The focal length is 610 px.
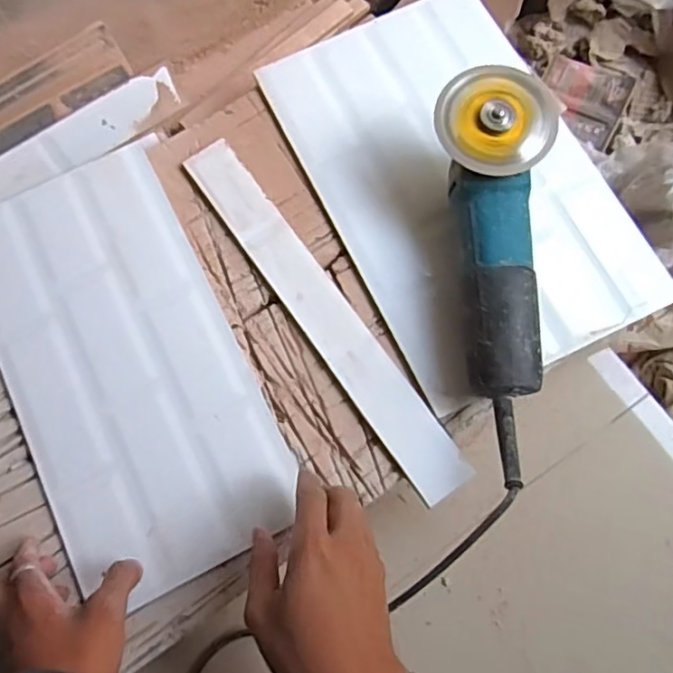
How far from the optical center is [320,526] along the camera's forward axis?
0.402 meters

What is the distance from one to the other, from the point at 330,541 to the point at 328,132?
1.286ft

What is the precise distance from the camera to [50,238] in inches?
22.40

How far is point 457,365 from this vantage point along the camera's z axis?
536 millimetres

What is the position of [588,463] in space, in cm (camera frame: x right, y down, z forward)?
(24.4, 12.3, 59.3)

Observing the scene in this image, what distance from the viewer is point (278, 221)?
0.576 meters

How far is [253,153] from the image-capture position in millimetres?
605

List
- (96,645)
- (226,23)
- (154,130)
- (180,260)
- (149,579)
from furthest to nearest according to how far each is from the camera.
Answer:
(226,23), (154,130), (180,260), (149,579), (96,645)

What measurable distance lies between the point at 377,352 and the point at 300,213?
0.515 feet

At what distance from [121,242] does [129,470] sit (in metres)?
0.210

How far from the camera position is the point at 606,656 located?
546mm

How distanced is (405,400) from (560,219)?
9.16 inches

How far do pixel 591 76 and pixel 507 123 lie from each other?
28.5 centimetres

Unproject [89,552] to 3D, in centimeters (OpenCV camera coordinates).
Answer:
(-20.0, 17.4, 49.4)

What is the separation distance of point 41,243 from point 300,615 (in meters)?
0.408

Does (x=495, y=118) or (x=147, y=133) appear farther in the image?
(x=147, y=133)

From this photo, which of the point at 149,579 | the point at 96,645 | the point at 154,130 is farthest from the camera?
the point at 154,130

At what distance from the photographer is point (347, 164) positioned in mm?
594

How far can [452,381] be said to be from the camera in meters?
0.534

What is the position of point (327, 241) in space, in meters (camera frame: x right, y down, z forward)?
(-0.008, -0.090, 0.580)

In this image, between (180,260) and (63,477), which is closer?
(63,477)

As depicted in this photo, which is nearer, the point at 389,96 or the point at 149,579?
the point at 149,579

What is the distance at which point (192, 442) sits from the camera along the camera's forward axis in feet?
1.714
